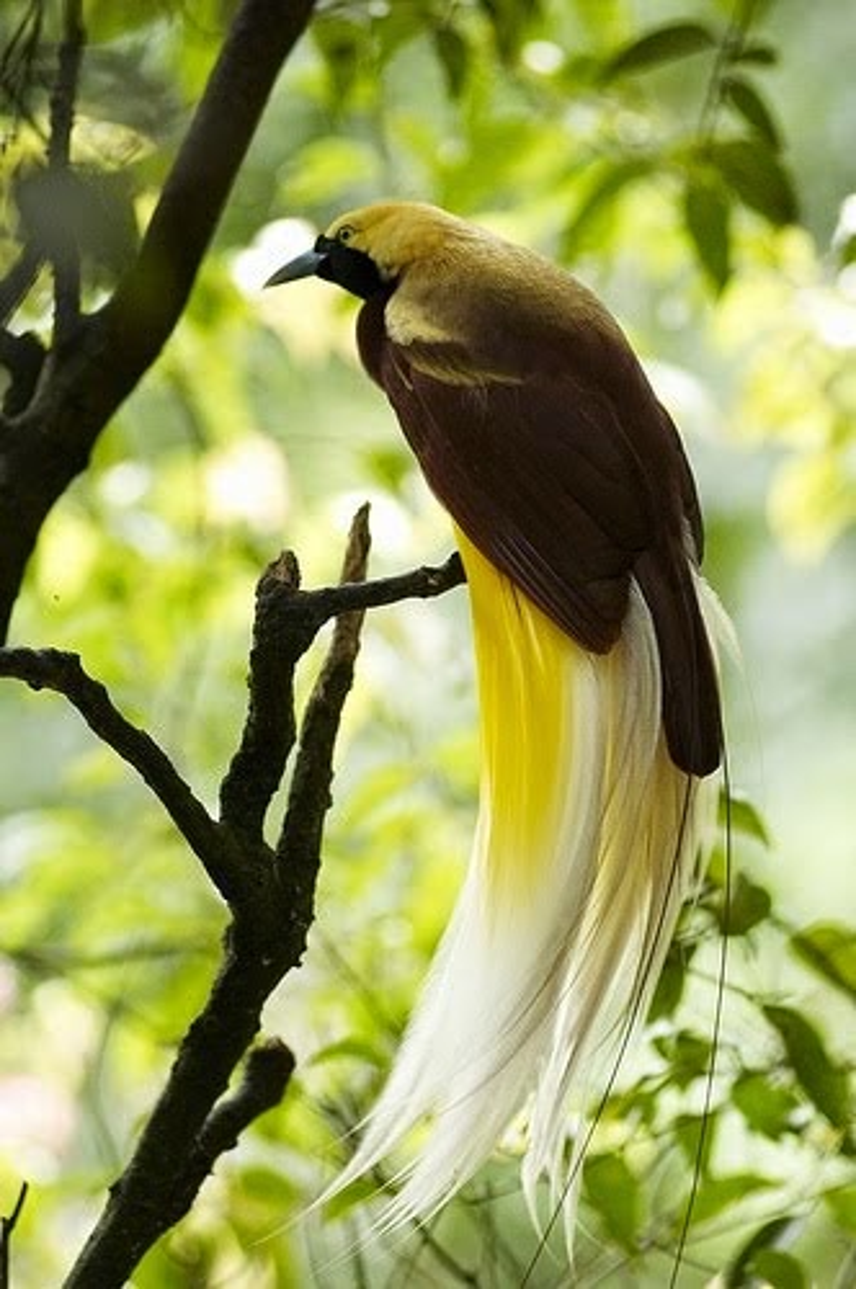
- Can you measure the tree branch at column 323, row 738 to the bird at column 545, row 689 (meters)? Answer in JSON.
- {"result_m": 0.12}
- Tell me how long the tree branch at column 323, row 738 is, end to end. Measure in meters. Answer in JSON.
- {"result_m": 0.17}
